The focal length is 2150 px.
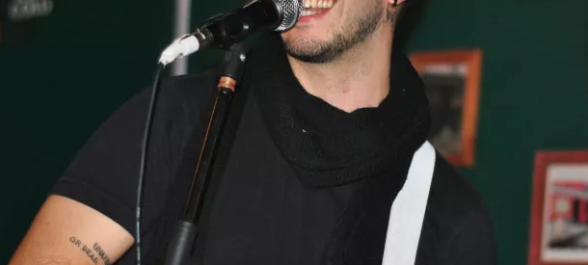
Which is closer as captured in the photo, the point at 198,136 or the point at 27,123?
the point at 198,136

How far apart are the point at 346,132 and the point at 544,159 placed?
6.66ft

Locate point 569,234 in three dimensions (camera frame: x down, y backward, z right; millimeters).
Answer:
(282, -5930, 760)

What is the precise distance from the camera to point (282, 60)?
165 inches

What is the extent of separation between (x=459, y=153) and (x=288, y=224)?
7.70ft

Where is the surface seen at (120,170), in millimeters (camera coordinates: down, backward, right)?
(64, -3689, -298)

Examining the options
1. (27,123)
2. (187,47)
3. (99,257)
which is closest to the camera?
(187,47)

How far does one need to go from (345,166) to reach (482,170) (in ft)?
7.28

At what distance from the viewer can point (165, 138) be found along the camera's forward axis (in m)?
3.89

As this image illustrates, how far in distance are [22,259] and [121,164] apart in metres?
0.27

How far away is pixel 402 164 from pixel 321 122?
1.00 ft

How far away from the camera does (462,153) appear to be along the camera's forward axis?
6.31 metres

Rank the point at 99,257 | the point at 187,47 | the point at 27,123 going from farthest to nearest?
the point at 27,123 > the point at 99,257 > the point at 187,47

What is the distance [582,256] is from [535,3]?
78 centimetres

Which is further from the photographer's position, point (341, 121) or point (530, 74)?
point (530, 74)

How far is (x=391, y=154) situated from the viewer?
13.7 feet

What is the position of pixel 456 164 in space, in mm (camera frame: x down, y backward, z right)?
(94, -6321, 478)

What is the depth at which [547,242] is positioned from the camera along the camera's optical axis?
236 inches

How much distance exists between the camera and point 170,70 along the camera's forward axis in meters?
7.38

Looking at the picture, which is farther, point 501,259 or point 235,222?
point 501,259

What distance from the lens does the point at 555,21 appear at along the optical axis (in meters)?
6.09

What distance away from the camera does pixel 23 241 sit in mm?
3615

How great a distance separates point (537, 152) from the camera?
239 inches
